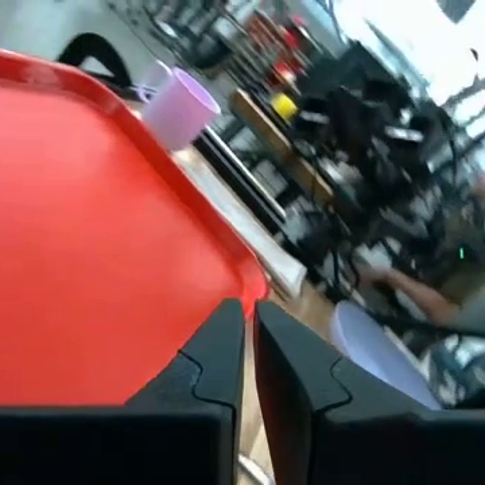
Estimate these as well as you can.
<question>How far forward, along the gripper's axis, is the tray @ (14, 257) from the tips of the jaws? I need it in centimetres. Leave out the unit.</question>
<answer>17.1</answer>
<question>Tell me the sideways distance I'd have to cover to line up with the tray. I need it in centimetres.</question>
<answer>14.2 left</answer>
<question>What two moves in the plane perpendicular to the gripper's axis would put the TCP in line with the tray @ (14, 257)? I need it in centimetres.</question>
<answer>14.2 left; 5.0 down</answer>
